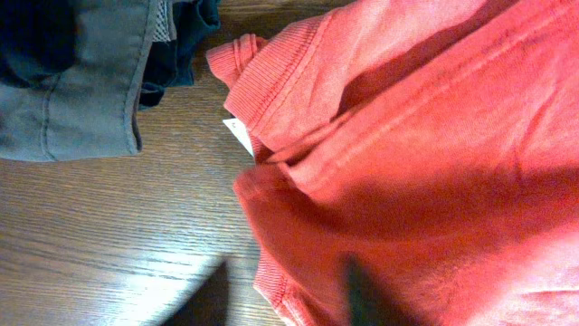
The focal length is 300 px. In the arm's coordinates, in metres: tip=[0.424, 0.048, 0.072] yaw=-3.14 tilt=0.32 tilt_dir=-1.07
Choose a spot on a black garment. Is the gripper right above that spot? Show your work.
Black garment: pixel (37, 21)
Spot straight below the gripper: (306, 208)
Gap right in the image ≈ -0.095 m
Gap up in the image ≈ 0.081 m
Image right, in the arm's axes = (cos(yaw), sin(yaw)) = (cos(-3.14), sin(-3.14)) = (-1.000, -0.002)
Image up, in the arm's axes = (-sin(yaw), cos(yaw)) = (0.002, -1.000)
Move = gap right × image right + gap up × image up = -0.095 × (-1.000, -0.002) + 0.081 × (0.002, -1.000) = (0.095, -0.081) m
Target = tip + move = (0.424, 0.048) + (0.095, -0.081) = (0.519, -0.033) m
Distance to move = √(0.095² + (-0.081)²) = 0.125 m
Lined up (within 0.02 m)? 0.125 ≥ 0.02, so no
